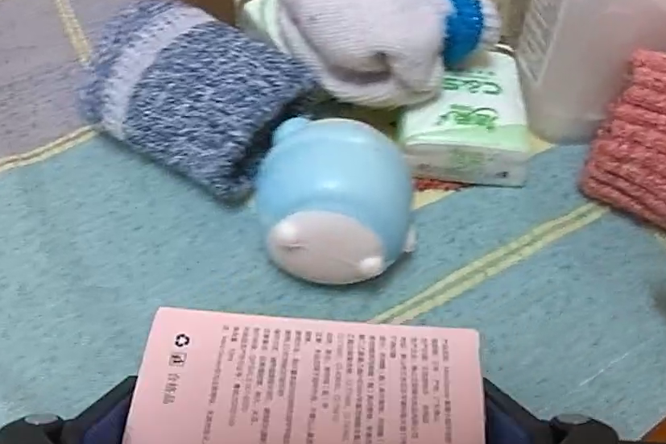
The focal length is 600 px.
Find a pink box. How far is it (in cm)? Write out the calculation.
Location: (308, 413)
Opposite edges: (131, 401), (483, 426)
Size in the image = sqrt((483 - 131)^2 + (426 - 401)^2) = 353 px
Real size ≈ 7.5 cm
Depth = focal length * real size / size in the image = 600 * 7.5 / 353 = 12.7 cm
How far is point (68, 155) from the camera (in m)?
0.21
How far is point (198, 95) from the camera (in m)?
0.18
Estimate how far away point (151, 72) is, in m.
0.18
